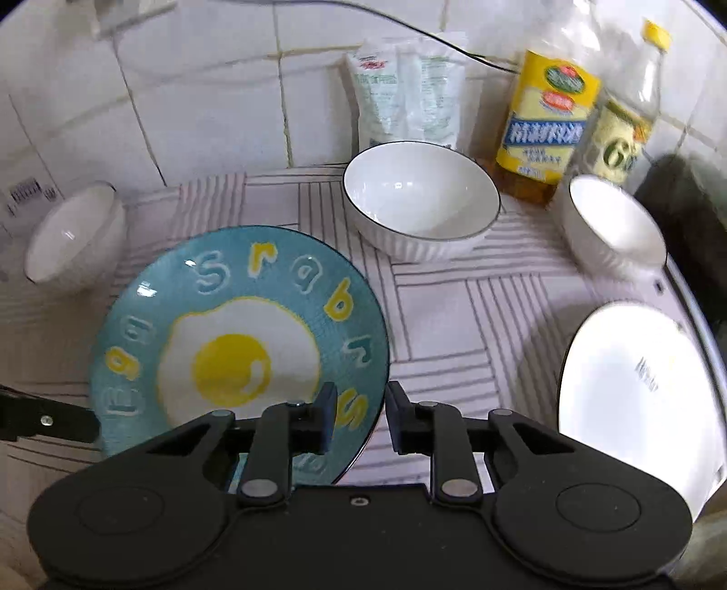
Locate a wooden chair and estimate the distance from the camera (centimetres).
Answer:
not in this picture
Depth of the tiled wall at <182, 91> from the viewer? Round it.
Answer:
24cm
